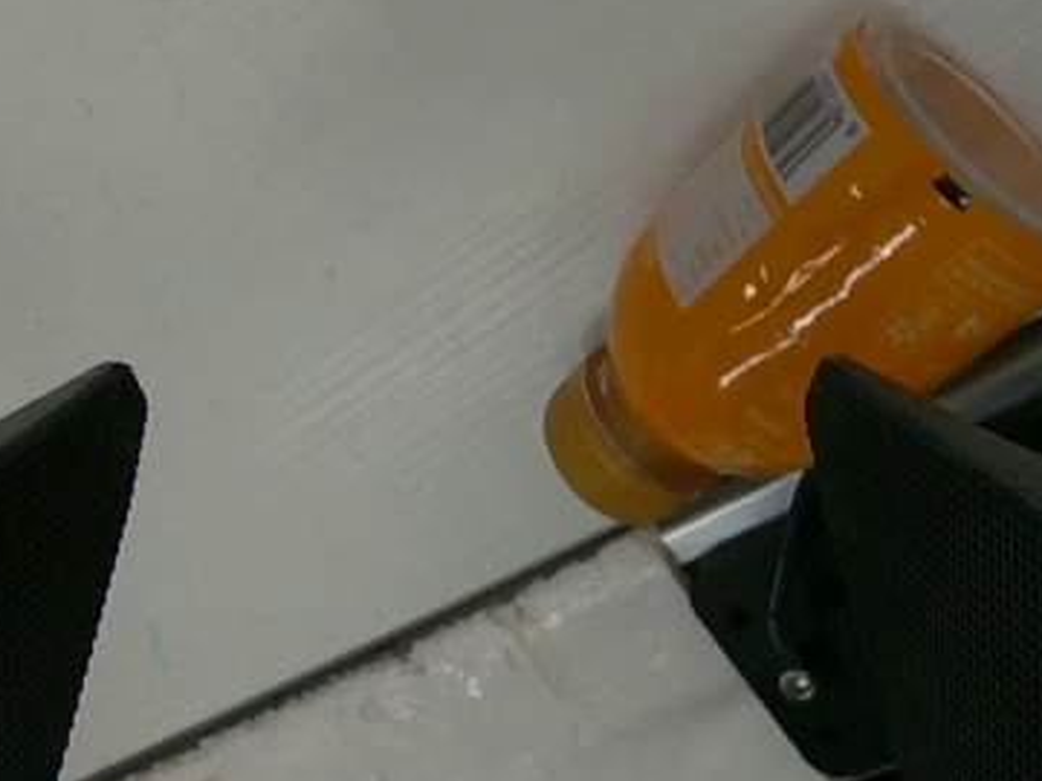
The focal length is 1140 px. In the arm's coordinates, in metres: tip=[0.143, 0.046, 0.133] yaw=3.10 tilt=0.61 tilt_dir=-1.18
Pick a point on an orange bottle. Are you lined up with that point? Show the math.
Orange bottle: at (829, 273)
Spot straight below the gripper: (636, 136)
Offset right in the image: about 0.044 m
Offset up in the image: about -0.006 m
Image right, in the arm's axes = (cos(yaw), sin(yaw)) = (cos(3.10), sin(3.10)) = (-0.999, 0.042)
Image up, in the arm's axes = (-sin(yaw), cos(yaw)) = (-0.042, -0.999)
Move = offset right * image right + offset up * image up = 0.044 * (-0.999, 0.042) + (-0.006) * (-0.042, -0.999) = (-0.044, 0.008) m
Goal = tip + move = (0.143, 0.046) + (-0.044, 0.008) = (0.099, 0.054) m
Length of the move = sqrt((-0.044)^2 + 0.008^2) = 0.045 m
Lined up (within 0.02 m)? 0.045 >= 0.02, so no
